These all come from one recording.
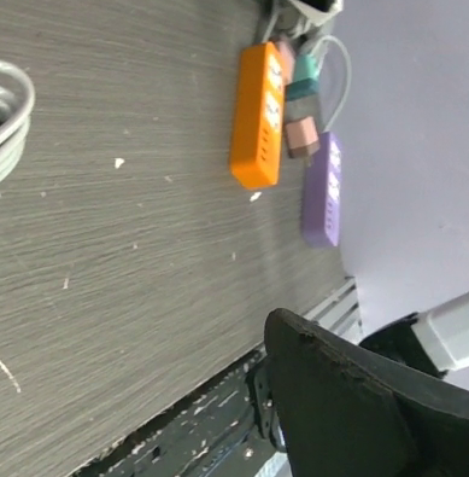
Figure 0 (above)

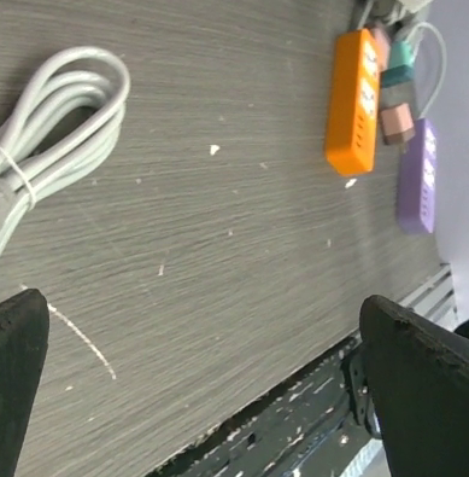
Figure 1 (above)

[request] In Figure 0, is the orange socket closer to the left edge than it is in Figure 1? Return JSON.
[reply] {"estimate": "yes"}
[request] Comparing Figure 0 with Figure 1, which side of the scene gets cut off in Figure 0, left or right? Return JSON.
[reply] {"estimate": "left"}
